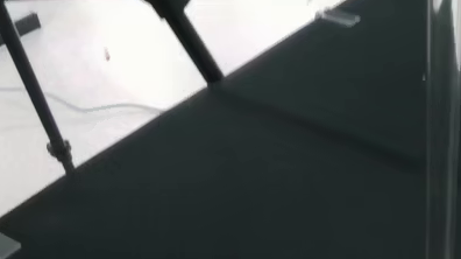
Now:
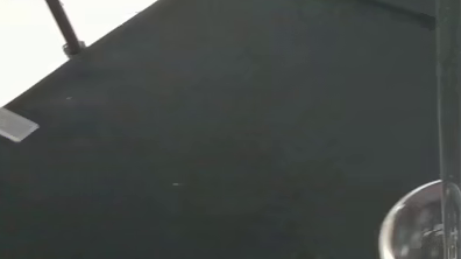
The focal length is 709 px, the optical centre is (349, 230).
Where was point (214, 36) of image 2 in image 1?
[196, 163]
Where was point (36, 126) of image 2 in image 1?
[19, 246]
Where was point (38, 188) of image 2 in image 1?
out of view
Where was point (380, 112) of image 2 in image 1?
[346, 241]
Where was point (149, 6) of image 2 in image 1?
[136, 132]
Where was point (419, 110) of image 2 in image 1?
[383, 240]
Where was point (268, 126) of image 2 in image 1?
[241, 252]
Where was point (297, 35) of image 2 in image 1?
[273, 165]
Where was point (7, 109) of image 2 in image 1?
out of view
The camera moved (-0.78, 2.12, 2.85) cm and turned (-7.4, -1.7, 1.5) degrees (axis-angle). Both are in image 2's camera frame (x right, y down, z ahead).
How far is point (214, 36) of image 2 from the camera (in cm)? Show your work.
Same point in image 1: (196, 163)
Lens distortion: small
With the camera's turn undone = (196, 163) rotated by (7.4, 1.7, -1.5) degrees = (212, 73)
Disparity in y = 73 − 36 = 37 px
Pixels from centre = 73 − 230 = -157 px
Depth = (focal length × move down − pixels from centre × move ahead) ÷ disparity = (709 × 2.12 − (-157) × 2.85) ÷ 37 = (1503.08 − (-447.45)) ÷ 37 = 1950.53 ÷ 37 = 52.7 cm
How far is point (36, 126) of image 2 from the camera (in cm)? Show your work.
Same point in image 1: (19, 246)
Lens distortion: too large to triangulate
Depth by eye ≈ 47.5 cm
